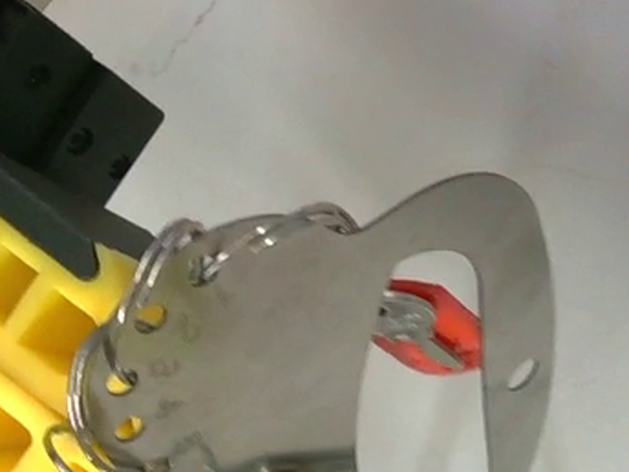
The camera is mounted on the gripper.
**Question:** Need depth of the spot at (419, 17) from the camera. [centimetres] Just the number.
**Answer:** 34.8

**Question:** What's the length of the vector from the spot at (70, 202) to the spot at (498, 460), in centimetres? Just the number.
**Answer:** 16.4

**Question:** Quick one: depth of the spot at (61, 394), in centimetres? Just the number.
**Answer:** 10.6

